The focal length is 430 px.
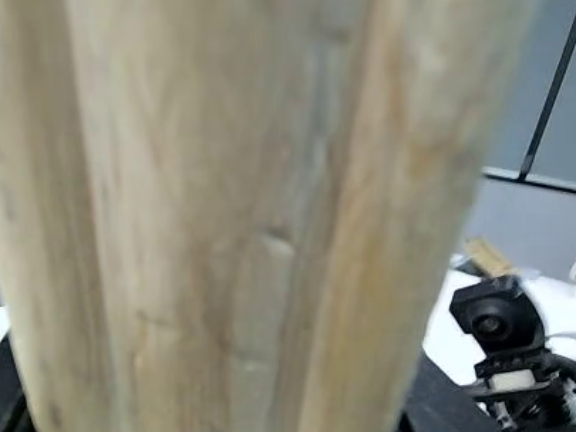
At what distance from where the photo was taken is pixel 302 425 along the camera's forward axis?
2.14 inches

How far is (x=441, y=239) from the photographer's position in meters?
0.048

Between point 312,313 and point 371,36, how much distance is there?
29 millimetres

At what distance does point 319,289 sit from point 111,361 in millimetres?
27

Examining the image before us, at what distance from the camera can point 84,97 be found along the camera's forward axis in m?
0.040

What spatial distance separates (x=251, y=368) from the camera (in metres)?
0.051

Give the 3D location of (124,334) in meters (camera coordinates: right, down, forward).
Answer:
(-0.019, 0.014, 0.048)

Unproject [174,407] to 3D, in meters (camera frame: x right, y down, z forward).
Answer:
(-0.014, 0.024, 0.052)

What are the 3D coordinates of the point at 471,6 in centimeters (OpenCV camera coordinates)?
(1.5, -1.8, 4.1)

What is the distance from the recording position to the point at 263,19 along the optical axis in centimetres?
3.9

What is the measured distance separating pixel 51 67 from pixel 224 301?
1.15 inches

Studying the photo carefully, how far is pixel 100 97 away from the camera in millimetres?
40

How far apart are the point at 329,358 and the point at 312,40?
1.35 inches

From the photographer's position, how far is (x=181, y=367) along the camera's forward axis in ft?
0.164

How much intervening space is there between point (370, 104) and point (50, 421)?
55 millimetres

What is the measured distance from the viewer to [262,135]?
42mm

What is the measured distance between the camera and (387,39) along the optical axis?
0.137ft
